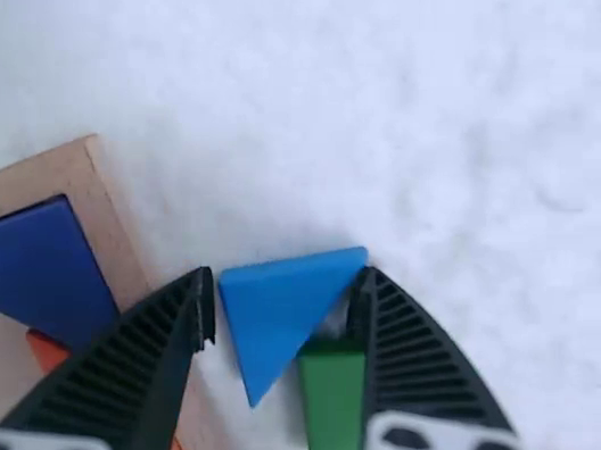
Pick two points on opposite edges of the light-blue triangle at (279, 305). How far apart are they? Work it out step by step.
True size ≈ 2.4 cm
Edges: (232, 268), (313, 332)
Apparent size = √((313 − 232)² + (332 − 268)²) = 103 px
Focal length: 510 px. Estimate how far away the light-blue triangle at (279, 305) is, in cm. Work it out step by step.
Depth = focal length × true size ÷ apparent size = 510 × 2.4 ÷ 103 = 11.9 cm
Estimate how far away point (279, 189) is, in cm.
11.5
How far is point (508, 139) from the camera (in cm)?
10.6
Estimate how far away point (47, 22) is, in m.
0.11
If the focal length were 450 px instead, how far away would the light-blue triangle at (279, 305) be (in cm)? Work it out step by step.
Depth = focal length × true size ÷ apparent size = 450 × 2.4 ÷ 103 = 10.5 cm
